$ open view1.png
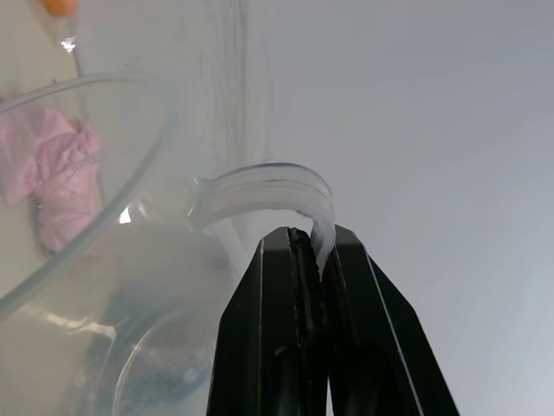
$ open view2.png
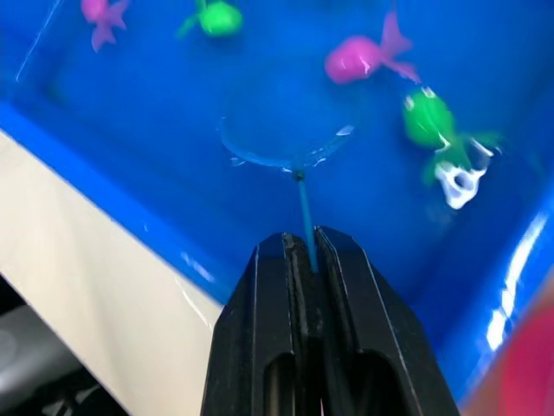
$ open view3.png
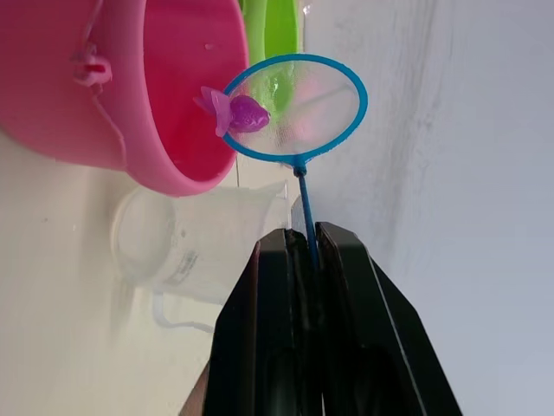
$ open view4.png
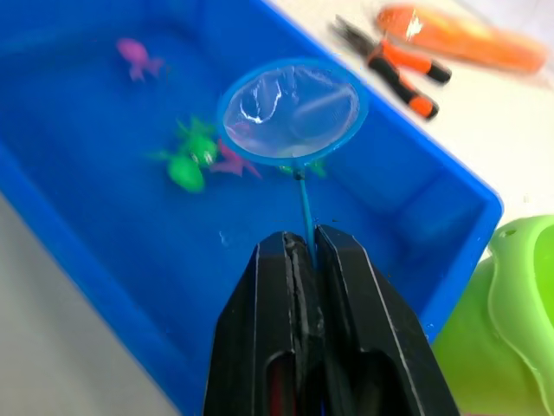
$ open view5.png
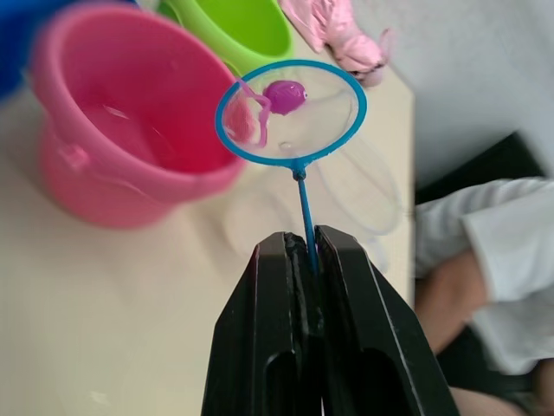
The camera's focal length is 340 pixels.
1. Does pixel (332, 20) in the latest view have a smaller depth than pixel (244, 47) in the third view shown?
Nope.
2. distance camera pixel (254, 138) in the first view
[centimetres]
64.4 cm.
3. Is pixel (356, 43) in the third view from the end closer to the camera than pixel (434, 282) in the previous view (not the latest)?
Nope.
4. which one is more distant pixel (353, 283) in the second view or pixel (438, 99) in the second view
Pixel (438, 99) in the second view.
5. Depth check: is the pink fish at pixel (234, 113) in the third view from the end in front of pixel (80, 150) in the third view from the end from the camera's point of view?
Nope.
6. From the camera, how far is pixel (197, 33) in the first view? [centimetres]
57.0 cm.
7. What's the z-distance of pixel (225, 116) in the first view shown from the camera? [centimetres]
63.0 cm.
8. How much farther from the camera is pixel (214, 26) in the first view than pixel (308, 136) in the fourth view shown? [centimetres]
40.2 cm.
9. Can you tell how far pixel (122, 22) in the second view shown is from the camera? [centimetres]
20.4 cm.
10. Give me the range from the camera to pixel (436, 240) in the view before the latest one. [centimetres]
21.3 cm.
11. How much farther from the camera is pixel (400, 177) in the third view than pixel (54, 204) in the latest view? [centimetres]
58.8 cm.
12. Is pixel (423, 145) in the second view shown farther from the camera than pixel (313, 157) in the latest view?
Nope.
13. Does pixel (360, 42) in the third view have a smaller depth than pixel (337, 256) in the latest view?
Nope.
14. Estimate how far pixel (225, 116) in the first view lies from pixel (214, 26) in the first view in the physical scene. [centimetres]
15.0 cm.
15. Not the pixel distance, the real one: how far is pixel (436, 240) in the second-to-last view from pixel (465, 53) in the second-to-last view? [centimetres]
39.2 cm.
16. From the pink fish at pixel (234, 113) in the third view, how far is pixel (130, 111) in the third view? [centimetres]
5.9 cm.
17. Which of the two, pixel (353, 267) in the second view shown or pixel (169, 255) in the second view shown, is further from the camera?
Pixel (169, 255) in the second view shown.
